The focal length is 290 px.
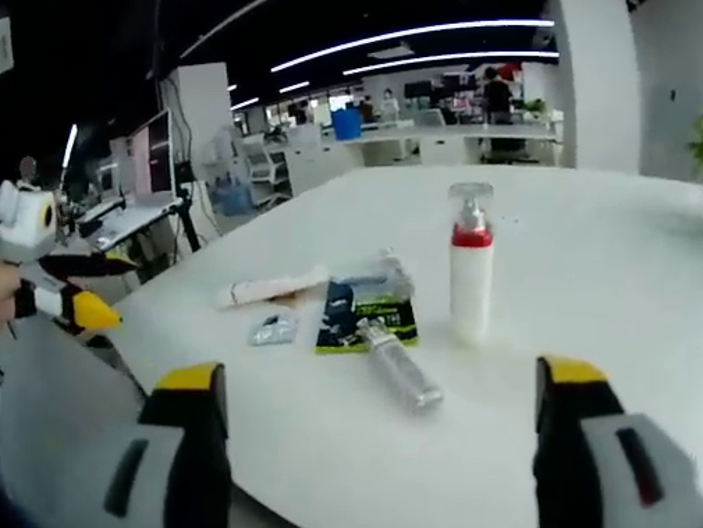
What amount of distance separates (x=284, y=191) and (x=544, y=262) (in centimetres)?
352.7

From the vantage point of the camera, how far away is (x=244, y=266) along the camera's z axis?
55.9 centimetres

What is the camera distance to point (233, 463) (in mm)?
202

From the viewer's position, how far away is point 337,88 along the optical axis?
5.004 metres

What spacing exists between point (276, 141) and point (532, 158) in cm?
314.9

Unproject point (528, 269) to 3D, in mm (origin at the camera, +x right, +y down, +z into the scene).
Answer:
(260, 14, 376)

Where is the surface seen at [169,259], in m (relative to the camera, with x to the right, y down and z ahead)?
(-1.433, 0.004, 1.966)

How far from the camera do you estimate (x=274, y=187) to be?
353.9cm

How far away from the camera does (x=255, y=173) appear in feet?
11.461

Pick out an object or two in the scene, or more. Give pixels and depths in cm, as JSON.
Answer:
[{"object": "upright white red-collared pump bottle", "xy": [468, 268], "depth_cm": 23.9}]

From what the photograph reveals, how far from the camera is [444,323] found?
12.77 inches

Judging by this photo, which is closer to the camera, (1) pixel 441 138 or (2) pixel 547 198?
(2) pixel 547 198

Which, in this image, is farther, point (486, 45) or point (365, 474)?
point (486, 45)

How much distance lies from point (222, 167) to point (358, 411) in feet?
14.388

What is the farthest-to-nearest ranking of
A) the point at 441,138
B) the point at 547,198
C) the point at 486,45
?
the point at 486,45
the point at 441,138
the point at 547,198

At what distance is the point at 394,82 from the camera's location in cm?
520.3

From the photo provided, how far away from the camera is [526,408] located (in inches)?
7.82

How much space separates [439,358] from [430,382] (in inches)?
2.45
